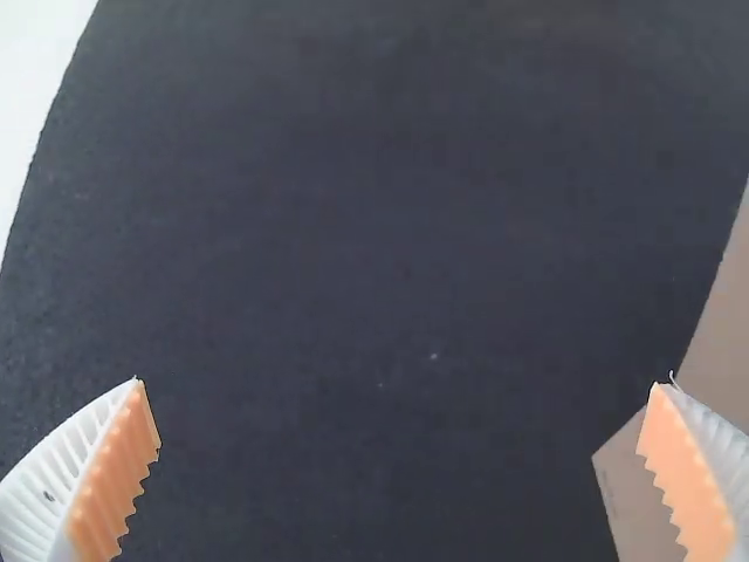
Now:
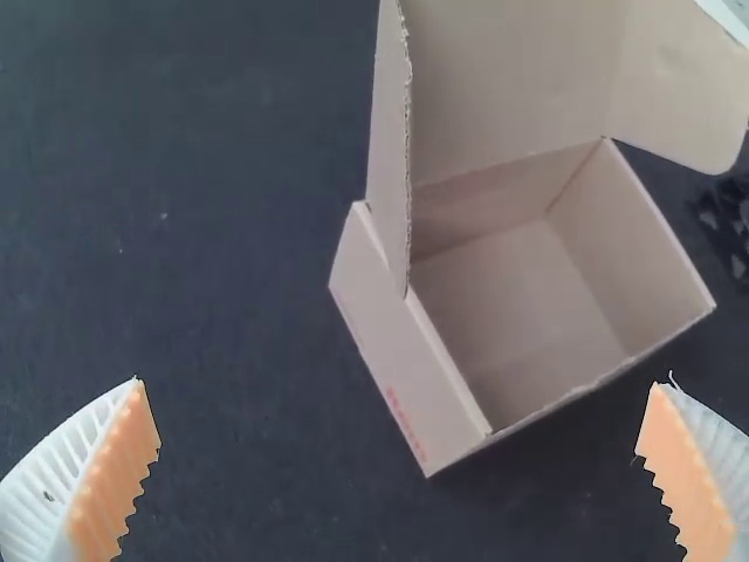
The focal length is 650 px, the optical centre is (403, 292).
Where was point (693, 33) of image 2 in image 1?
out of view
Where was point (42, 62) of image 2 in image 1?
[290, 142]
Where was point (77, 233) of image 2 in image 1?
[332, 354]
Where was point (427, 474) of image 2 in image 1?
out of view
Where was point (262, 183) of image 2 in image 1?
[539, 337]
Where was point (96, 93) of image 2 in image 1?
[357, 195]
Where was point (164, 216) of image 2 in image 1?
[433, 356]
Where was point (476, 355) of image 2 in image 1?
hidden
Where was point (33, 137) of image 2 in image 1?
[280, 229]
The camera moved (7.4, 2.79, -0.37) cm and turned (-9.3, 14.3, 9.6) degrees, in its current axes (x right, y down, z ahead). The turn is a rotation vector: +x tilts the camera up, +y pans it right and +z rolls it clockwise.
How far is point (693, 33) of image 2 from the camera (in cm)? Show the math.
Match in image 1: out of view, so can't triangulate
Depth by eye ≈ 30.2 cm
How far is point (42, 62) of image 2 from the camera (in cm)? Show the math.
Match in image 1: (290, 142)
Lens distortion: too large to triangulate
Depth by eye ≈ 40.7 cm
